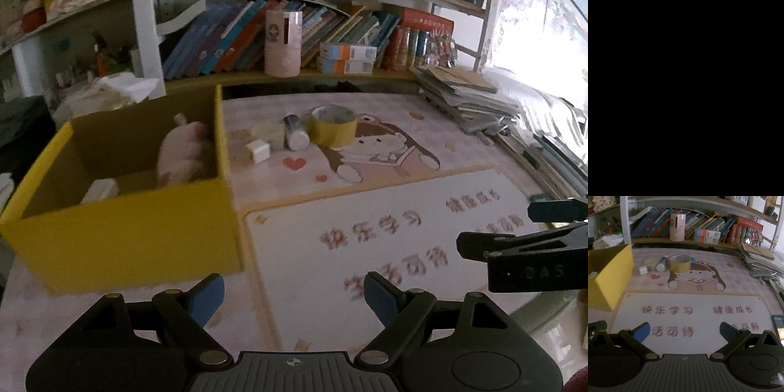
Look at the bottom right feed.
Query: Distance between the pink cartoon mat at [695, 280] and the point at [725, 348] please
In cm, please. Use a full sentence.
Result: Going straight from the pink cartoon mat at [695, 280] to the point at [725, 348] covers 35.1cm.
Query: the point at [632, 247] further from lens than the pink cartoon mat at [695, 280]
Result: Yes.
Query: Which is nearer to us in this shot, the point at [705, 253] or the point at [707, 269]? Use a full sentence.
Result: Of the point at [705, 253] and the point at [707, 269], the shallower in depth is the point at [707, 269].
